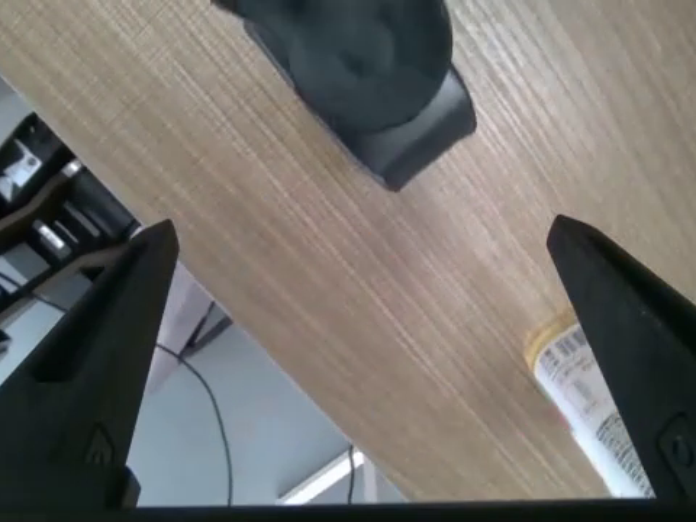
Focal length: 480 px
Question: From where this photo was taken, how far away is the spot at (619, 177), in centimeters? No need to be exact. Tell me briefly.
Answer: The camera is separated from the spot at (619, 177) by 22 cm.

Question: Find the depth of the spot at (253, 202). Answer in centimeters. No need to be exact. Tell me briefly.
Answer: The spot at (253, 202) is at a depth of 23 cm.

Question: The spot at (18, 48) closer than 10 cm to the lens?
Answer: No

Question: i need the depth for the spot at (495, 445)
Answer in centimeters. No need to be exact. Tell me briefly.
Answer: The spot at (495, 445) appears at a camera distance of 26 cm.

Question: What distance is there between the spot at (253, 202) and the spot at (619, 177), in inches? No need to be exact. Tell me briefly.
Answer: Measured point to point, the spot at (253, 202) and the spot at (619, 177) are 7 in apart.

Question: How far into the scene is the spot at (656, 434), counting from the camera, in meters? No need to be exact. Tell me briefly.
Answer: Seen from the camera, the spot at (656, 434) lies at a depth of 0.09 m.

